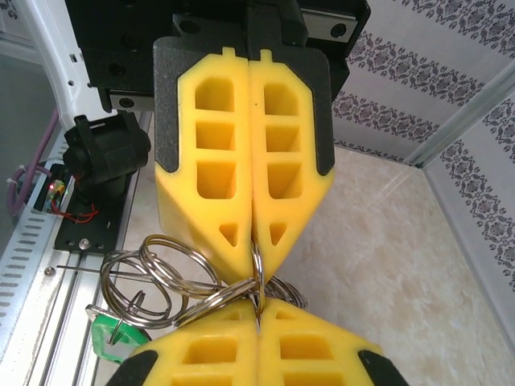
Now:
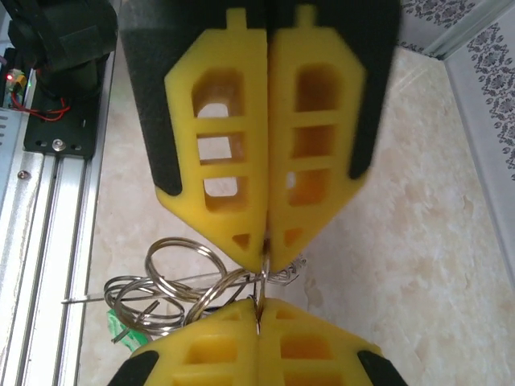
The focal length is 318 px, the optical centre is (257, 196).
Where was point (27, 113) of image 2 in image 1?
[61, 216]
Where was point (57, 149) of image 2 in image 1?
[83, 247]
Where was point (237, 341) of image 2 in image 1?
on the gripper
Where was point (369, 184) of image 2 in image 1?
[367, 280]
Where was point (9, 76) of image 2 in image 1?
[51, 186]
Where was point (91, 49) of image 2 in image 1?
[127, 166]
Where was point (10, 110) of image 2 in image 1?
[47, 214]
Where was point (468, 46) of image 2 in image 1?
[441, 157]
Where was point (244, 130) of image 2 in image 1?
moved
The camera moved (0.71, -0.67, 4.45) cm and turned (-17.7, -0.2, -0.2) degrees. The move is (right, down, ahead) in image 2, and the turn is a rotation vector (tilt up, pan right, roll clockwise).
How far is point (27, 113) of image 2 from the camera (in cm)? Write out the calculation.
Match in image 1: (61, 216)
Lens distortion: small
With the camera's turn undone = (61, 216) rotated by (17.7, 0.2, 0.2) degrees = (57, 115)
Shift in x = 57 - 27 = 30 px
Pixels from centre = 57 - 257 = -200 px
Depth = (focal length × move right - pixels from centre × move ahead) / shift = (318 × 0.71 - (-200) × 4.45) / 30 = (225.78 - (-890)) / 30 = 1115.78 / 30 = 37.2 cm
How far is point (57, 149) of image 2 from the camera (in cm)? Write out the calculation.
Match in image 1: (83, 247)
Lens distortion: small
With the camera's turn undone = (83, 247) rotated by (17.7, 0.2, 0.2) degrees = (85, 147)
Shift in x = 85 - 57 = 28 px
Pixels from centre = 85 - 257 = -172 px
Depth = (focal length × move right - pixels from centre × move ahead) / shift = (318 × 0.71 - (-172) × 4.45) / 28 = (225.78 - (-765.4)) / 28 = 991.18 / 28 = 35.4 cm
